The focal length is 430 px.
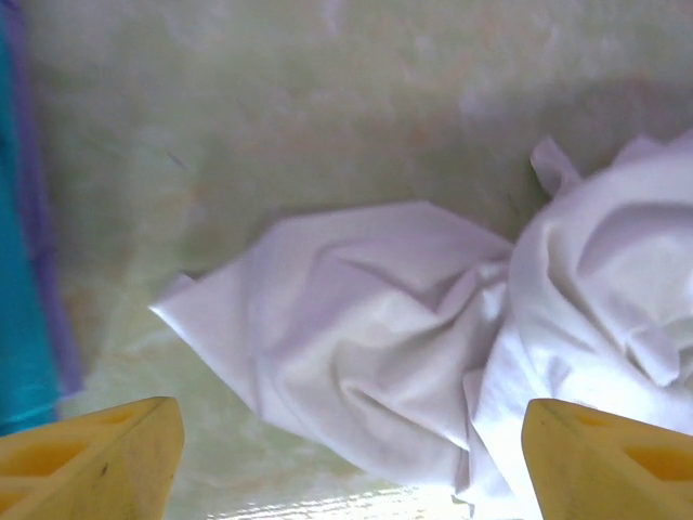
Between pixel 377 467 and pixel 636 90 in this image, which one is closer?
pixel 377 467

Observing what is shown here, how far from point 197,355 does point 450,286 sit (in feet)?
0.454

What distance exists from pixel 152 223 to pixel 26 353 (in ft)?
0.251

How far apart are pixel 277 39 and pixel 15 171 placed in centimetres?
14.2

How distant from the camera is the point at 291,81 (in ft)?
0.757

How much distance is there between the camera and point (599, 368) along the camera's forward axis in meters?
0.137

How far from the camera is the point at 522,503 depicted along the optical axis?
0.208m

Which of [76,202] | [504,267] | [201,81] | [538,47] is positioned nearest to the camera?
[76,202]

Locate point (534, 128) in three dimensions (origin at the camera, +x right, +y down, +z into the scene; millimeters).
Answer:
(117, -82, 264)

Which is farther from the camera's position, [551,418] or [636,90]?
[636,90]

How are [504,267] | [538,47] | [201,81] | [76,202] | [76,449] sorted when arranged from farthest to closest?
[538,47], [504,267], [201,81], [76,202], [76,449]

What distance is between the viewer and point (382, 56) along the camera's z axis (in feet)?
0.805

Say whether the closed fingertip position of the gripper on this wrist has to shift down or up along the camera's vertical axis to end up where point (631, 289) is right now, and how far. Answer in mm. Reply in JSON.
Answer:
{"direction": "up", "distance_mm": 20}

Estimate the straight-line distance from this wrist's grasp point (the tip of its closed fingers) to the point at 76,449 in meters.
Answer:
0.052

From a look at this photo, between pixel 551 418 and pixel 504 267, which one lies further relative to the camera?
pixel 504 267

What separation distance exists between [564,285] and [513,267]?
0.72 inches

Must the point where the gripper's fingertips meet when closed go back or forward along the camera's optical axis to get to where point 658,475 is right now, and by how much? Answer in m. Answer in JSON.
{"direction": "back", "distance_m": 0.024}

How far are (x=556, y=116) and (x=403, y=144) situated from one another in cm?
10.8

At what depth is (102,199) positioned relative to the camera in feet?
0.662

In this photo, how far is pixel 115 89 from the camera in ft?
0.685

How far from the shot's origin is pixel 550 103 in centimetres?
26.9

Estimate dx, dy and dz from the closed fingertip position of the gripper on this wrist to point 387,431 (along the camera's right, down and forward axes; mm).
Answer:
(20, 60, 126)

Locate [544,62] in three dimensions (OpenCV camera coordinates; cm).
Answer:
(12.7, -12.7, 27.2)

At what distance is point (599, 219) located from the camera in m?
0.148

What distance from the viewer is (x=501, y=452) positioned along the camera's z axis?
0.207 m

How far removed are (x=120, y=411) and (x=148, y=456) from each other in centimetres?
1.1

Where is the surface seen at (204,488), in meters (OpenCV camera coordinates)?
(-0.067, 0.107, 0.198)
